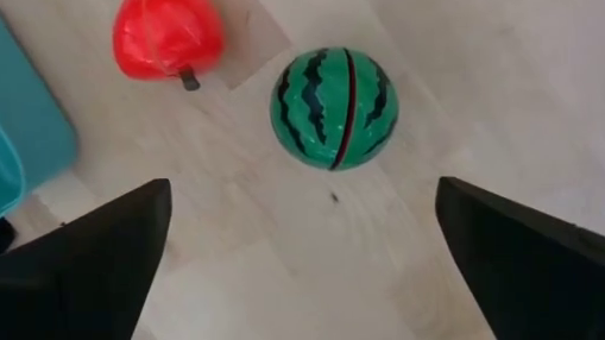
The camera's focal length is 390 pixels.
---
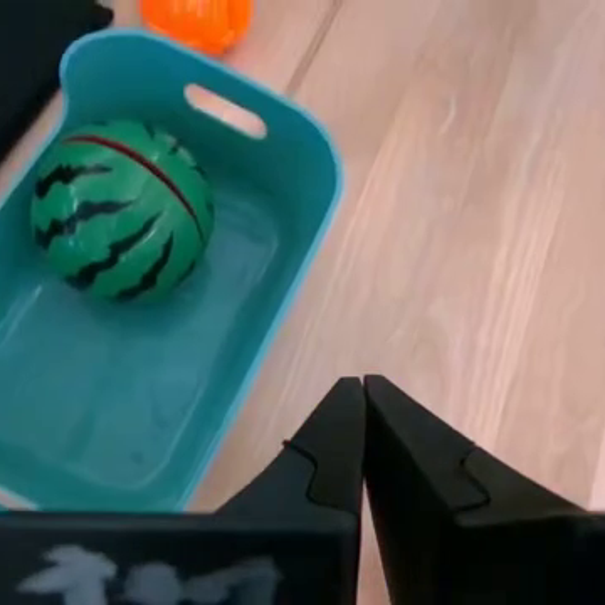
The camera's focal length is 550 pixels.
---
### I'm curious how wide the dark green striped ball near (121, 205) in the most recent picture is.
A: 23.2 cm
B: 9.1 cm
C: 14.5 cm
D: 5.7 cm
D

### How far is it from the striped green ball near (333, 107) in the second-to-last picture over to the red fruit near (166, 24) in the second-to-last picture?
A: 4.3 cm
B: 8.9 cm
B

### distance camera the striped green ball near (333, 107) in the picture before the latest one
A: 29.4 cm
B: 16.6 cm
B

